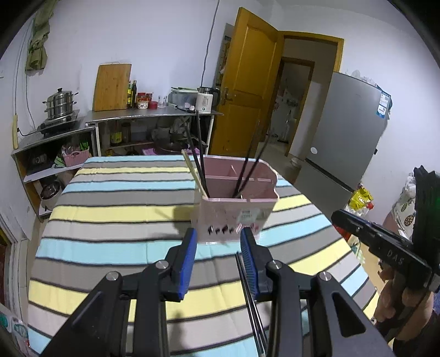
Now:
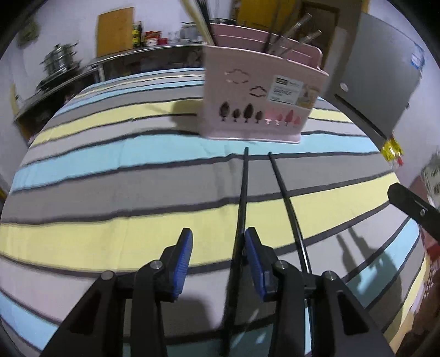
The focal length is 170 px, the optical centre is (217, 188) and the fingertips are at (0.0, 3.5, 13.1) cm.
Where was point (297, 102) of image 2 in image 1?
[256, 218]
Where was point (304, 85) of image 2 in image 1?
[260, 209]
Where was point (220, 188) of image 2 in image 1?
[208, 276]
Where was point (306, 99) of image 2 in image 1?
[262, 216]
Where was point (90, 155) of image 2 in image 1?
[123, 250]
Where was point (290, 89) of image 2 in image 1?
[251, 214]
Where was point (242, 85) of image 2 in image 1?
[221, 216]
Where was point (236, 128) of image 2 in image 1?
[217, 238]
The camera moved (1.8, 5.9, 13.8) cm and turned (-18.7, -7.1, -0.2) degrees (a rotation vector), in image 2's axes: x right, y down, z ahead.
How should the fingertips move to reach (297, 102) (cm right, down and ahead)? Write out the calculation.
Same point in image 1: (256, 218)
Lens distortion: too large to triangulate
Depth ~ 16.5 cm
Right of the camera ~ 9.4 cm
Down from the camera ~ -10.2 cm
From the fingertips = (right, down, depth) - fingertips = (9.4, -10.2, 16.5) - (0.0, 3.5, 13.1) = (9.4, -13.7, 3.4) cm
Between the fingers? no
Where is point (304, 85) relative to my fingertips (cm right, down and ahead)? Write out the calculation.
Same point in image 1: (260, 209)
Lens distortion: too large to triangulate
Depth ~ 14.5 cm
Right of the camera ~ 9.6 cm
Down from the camera ~ -11.5 cm
From the fingertips = (right, down, depth) - fingertips = (9.6, -11.5, 14.5) - (0.0, 3.5, 13.1) = (9.6, -15.0, 1.4) cm
Between the fingers? no
